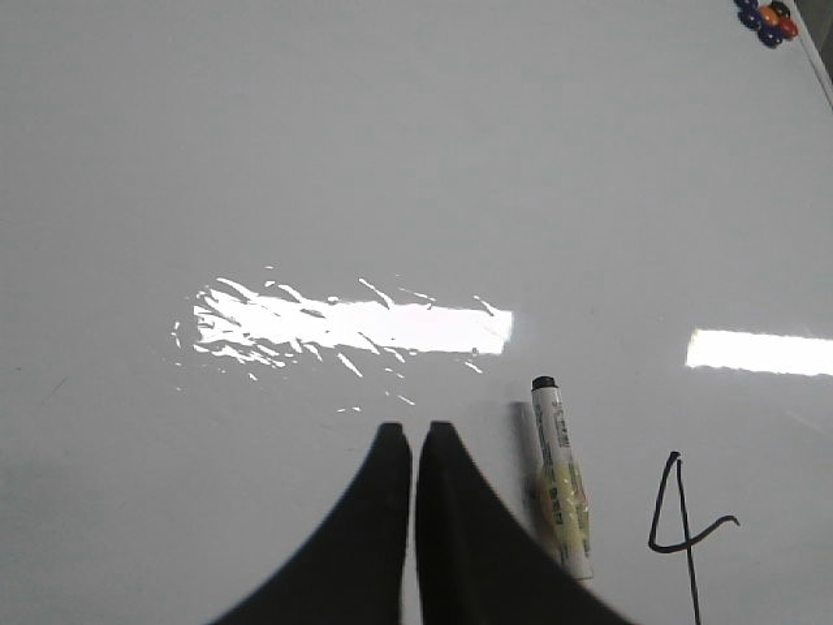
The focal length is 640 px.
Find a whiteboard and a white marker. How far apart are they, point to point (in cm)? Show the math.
Whiteboard: at (600, 175), depth: about 50.2 cm
White marker: at (562, 495), depth: about 34.5 cm
Offset across the image: about 20.9 cm
Depth offset = 50.2 - 34.5 = 15.7 cm
Straight-line distance = sqrt(offset across the image^2 + depth offset^2) = sqrt(20.9^2 + 15.7^2) = 26.1 cm
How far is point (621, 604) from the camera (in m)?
0.356
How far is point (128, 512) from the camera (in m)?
0.282
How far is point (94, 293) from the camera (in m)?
0.314
